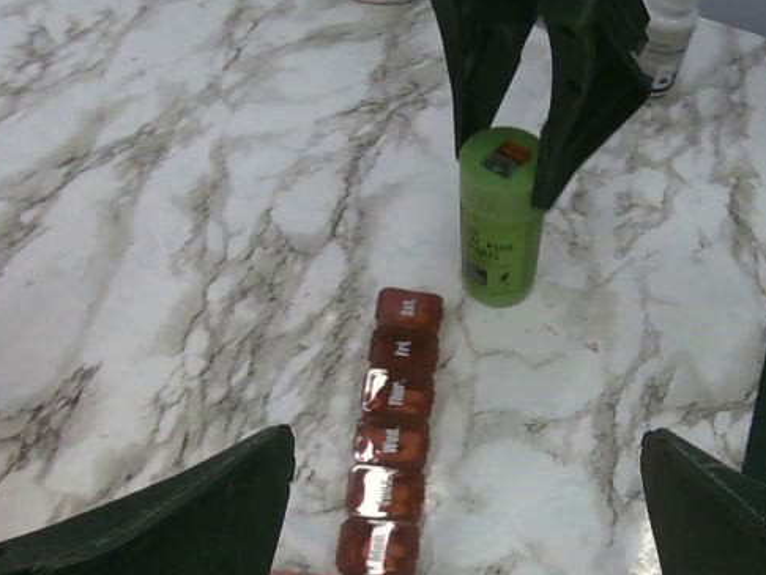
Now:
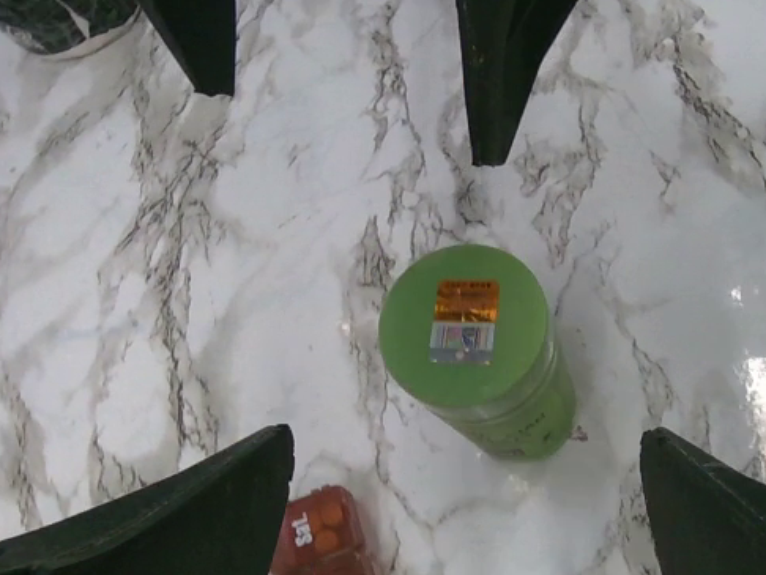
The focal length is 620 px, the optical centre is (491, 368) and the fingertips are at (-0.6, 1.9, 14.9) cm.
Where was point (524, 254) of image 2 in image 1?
[601, 243]
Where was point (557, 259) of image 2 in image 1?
[620, 254]
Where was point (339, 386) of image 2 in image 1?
[452, 256]
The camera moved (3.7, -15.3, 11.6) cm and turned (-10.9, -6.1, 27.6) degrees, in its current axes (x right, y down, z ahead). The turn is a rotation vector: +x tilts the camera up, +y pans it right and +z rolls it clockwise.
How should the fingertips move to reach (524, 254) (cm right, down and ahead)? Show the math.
In image 1: (601, 243)
Lens distortion: small
With the camera's turn undone = (601, 243) rotated by (10.9, 6.1, -27.6) degrees = (571, 57)
Shift in y = 57 - 254 = -197 px
Pixels from centre = 57 - 368 = -311 px
Depth = (focal length * move down - pixels from centre * move ahead) / shift = (620 * (-15.3) - (-311) * 11.6) / (-197) = (-9486 - (-3607.6)) / (-197) = -5878.4 / (-197) = 29.8 cm
Right of the camera = (x - centre x) * depth / focal length = (524 - 491) * 29.8 / 620 = 1.6 cm
Down from the camera = (y - centre y) * depth / focal length = (254 - 368) * 29.8 / 620 = -5.5 cm
From the fingertips = (right, down, depth) - fingertips = (1.6, -5.5, 29.8) - (-0.6, 1.9, 14.9) = (2.2, -7.4, 14.9) cm
Between the fingers? no
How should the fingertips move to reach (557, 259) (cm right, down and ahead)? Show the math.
In image 1: (620, 254)
Lens distortion: small
With the camera's turn undone = (620, 254) rotated by (10.9, 6.1, -27.6) degrees = (595, 57)
Shift in y = 57 - 259 = -202 px
Pixels from centre = 57 - 368 = -311 px
Depth = (focal length * move down - pixels from centre * move ahead) / shift = (620 * (-15.3) - (-311) * 11.6) / (-202) = (-9486 - (-3607.6)) / (-202) = -5878.4 / (-202) = 29.1 cm
Right of the camera = (x - centre x) * depth / focal length = (557 - 491) * 29.1 / 620 = 3.1 cm
Down from the camera = (y - centre y) * depth / focal length = (259 - 368) * 29.1 / 620 = -5.1 cm
From the fingertips = (right, down, depth) - fingertips = (3.1, -5.1, 29.1) - (-0.6, 1.9, 14.9) = (3.7, -7.0, 14.2) cm
Between the fingers? no
